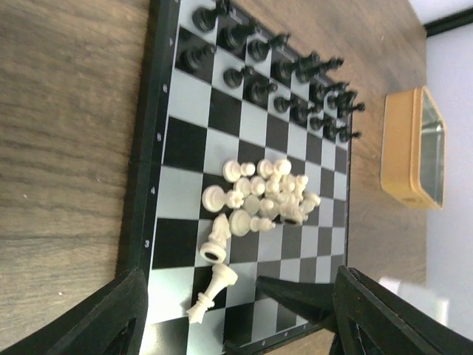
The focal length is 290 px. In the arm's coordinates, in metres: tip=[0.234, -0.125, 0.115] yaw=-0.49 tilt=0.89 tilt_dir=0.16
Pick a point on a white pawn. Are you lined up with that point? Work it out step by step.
White pawn: at (224, 276)
Where the gripper would land if lowered vertically: (117, 247)
Offset right in the picture ~ 0.061 m
Offset up in the picture ~ -0.024 m
Picture right, in the arm's axes = (cos(yaw), sin(yaw)) = (cos(-0.49), sin(-0.49)) = (0.882, -0.471)
Picture up, in the arm's axes = (-sin(yaw), cos(yaw)) = (0.471, 0.882)
Move = offset right * picture right + offset up * picture up = 0.061 * (0.882, -0.471) + (-0.024) * (0.471, 0.882) = (0.042, -0.050) m
New position = tip + move = (0.234, -0.125) + (0.042, -0.050) = (0.276, -0.175) m
Length of the move = sqrt(0.042**2 + (-0.050)**2) = 0.065 m
Lined up (within 0.02 m)? 0.065 >= 0.02, so no
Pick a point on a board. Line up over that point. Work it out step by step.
Board: at (197, 123)
Where the gripper would land if lowered vertically: (117, 247)
Offset right in the picture ~ 0.049 m
Offset up in the picture ~ 0.080 m
Picture right, in the arm's axes = (cos(yaw), sin(yaw)) = (cos(-0.49), sin(-0.49)) = (0.882, -0.471)
Picture up, in the arm's axes = (-sin(yaw), cos(yaw)) = (0.471, 0.882)
Move = offset right * picture right + offset up * picture up = 0.049 * (0.882, -0.471) + 0.080 * (0.471, 0.882) = (0.081, 0.047) m
New position = tip + move = (0.234, -0.125) + (0.081, 0.047) = (0.315, -0.078) m
Length of the move = sqrt(0.081**2 + 0.047**2) = 0.094 m
Lined up to begin with (within 0.02 m)? 0.094 >= 0.02, so no
